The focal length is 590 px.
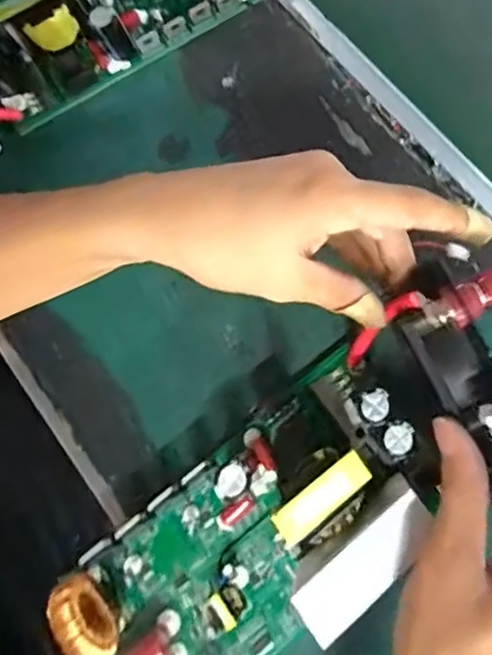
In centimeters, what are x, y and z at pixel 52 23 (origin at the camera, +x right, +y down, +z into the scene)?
(-12.1, -19.2, 35.2)

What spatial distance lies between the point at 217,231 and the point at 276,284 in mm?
38

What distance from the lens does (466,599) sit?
9.79 inches

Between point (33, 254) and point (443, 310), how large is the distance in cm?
19.2

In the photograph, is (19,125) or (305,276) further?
(19,125)

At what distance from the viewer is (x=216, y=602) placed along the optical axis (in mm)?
334

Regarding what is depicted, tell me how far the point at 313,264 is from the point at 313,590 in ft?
0.461

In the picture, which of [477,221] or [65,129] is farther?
[65,129]

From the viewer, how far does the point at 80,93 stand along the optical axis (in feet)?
1.260

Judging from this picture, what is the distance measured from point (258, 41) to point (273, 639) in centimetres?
34.5

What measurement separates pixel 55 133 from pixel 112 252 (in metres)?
0.163

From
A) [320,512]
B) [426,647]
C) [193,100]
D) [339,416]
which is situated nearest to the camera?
[426,647]

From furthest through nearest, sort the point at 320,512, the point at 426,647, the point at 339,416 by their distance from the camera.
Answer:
the point at 339,416
the point at 320,512
the point at 426,647

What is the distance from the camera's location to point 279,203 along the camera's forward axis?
0.839 feet

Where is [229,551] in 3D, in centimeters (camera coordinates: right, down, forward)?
(-0.4, 10.6, 34.3)

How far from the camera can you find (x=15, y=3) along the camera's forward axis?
13.12 inches

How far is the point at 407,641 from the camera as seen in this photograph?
10.30 inches

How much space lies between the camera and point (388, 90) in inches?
14.12

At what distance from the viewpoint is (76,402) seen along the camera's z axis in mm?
373

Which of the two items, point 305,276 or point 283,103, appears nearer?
point 305,276

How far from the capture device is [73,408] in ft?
1.222

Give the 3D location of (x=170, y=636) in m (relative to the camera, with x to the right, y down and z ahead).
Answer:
(-0.032, 0.142, 0.343)

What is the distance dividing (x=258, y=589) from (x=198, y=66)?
30.9cm
